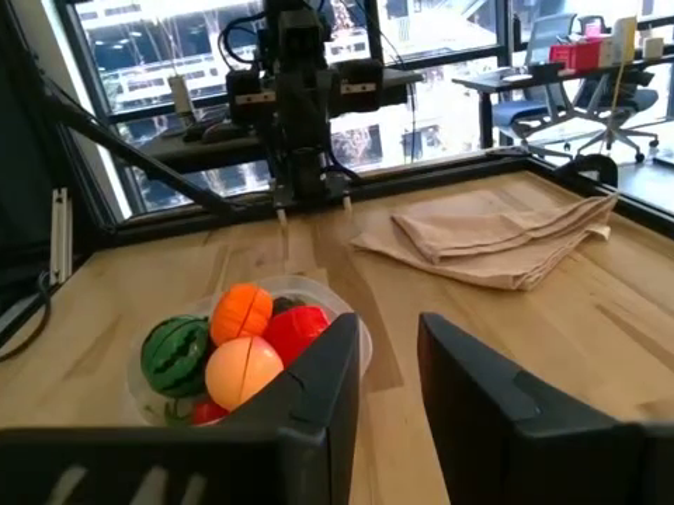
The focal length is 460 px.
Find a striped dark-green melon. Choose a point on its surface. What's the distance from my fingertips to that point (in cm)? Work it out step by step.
Where the fingertips would meet: at (396, 333), depth: about 10.9 cm
Striped dark-green melon: at (176, 352), depth: about 31.4 cm
Forward = object depth - fingertip depth = 31.4 - 10.9 = 20.5 cm
Right of the fingertips: about -13.3 cm
Down from the fingertips: about 4.9 cm
Total distance = sqrt(forward^2 + right^2 + down^2) = sqrt(20.5^2 + (-13.3)^2 + 4.9^2) = 24.9 cm
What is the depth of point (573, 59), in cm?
235.8
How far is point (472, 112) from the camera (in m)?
3.435
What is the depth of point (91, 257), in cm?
69.2
